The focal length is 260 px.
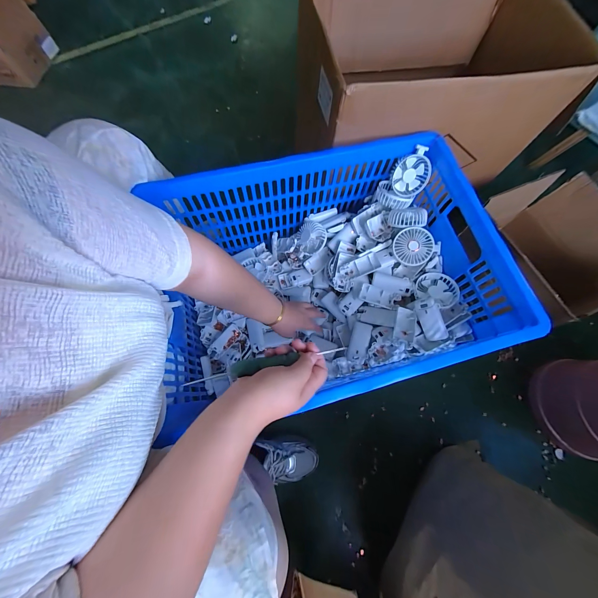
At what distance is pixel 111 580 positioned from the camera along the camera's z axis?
206 millimetres

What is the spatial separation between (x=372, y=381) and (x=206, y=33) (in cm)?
161.3

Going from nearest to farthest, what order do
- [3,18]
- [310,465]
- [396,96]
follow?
[396,96], [310,465], [3,18]

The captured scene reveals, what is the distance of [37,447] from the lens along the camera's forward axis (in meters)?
0.175

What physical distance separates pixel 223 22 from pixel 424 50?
3.353 feet

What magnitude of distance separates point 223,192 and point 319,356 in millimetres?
407

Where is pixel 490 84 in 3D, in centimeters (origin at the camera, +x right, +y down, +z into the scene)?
(36.1, -40.4, 48.9)

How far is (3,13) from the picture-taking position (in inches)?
36.87

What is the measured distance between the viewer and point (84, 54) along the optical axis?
1085 mm

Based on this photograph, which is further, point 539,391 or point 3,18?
point 3,18

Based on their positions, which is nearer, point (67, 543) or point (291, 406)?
point (67, 543)

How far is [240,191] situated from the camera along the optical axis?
55.1cm

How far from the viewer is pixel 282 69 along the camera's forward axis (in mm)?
1116

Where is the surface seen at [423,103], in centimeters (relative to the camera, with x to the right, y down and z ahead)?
(24.9, -39.0, 51.7)

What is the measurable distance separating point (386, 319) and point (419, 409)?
321 mm

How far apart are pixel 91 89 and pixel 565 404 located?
1944 millimetres

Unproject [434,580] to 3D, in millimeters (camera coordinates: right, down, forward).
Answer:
(222, 464, 427)

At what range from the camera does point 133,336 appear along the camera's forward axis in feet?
0.871

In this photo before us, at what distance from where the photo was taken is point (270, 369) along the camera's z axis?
0.281 meters

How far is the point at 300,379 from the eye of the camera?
280 millimetres

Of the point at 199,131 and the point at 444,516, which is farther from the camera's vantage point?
the point at 199,131

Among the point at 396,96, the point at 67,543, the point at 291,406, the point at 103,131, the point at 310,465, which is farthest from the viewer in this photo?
the point at 310,465

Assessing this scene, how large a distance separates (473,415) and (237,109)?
1.372 m
